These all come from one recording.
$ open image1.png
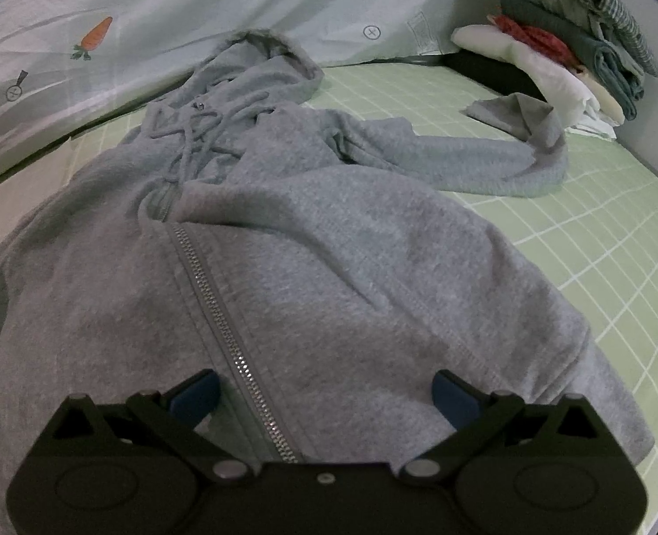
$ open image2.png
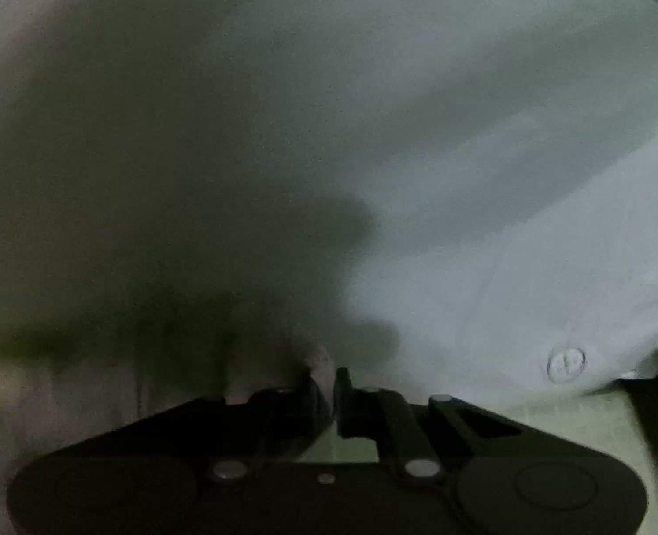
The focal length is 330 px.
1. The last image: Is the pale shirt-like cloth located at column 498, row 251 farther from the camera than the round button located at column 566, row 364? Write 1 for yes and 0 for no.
0
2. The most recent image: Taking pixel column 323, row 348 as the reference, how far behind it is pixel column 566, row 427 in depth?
about 32 millimetres
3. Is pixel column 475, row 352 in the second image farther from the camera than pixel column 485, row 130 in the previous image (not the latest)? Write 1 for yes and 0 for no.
0
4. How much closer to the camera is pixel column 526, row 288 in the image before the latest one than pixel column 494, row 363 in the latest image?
40 millimetres
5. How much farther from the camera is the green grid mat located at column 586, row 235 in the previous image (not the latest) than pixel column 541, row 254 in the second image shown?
94 millimetres
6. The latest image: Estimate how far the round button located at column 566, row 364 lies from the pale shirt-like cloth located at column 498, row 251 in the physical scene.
about 118 millimetres
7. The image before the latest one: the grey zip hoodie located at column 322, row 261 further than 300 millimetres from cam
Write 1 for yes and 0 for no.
0
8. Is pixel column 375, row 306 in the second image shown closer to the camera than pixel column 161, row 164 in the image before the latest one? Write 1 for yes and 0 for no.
1
